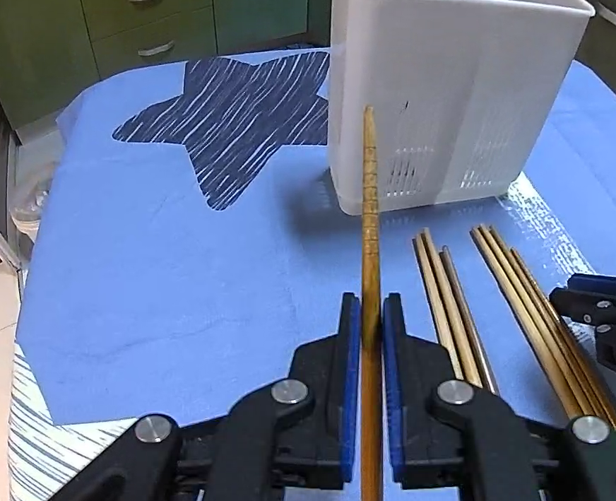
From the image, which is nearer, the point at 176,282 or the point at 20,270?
the point at 176,282

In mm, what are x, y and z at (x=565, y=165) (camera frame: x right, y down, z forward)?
(222, -70, 325)

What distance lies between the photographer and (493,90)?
21.3cm

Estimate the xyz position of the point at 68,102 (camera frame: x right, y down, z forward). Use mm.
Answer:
(-932, -524, 1405)

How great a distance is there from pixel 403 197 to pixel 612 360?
16.9 cm

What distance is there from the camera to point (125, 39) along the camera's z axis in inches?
52.48

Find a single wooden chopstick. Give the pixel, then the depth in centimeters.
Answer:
(370, 233), 14.6 centimeters

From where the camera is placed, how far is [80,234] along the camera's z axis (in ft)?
0.934

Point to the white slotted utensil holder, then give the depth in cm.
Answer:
[444, 92], 21.0 cm

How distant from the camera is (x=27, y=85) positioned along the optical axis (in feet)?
4.110

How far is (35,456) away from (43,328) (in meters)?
0.083

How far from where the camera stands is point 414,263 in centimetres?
27.1

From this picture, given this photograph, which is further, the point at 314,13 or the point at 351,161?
the point at 314,13

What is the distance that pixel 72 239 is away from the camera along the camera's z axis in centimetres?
28.3

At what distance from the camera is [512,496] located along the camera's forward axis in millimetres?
54

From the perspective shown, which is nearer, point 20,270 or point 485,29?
point 485,29

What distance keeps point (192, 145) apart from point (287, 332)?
0.588ft

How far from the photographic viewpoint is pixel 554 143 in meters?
0.341

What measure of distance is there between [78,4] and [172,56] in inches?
17.60
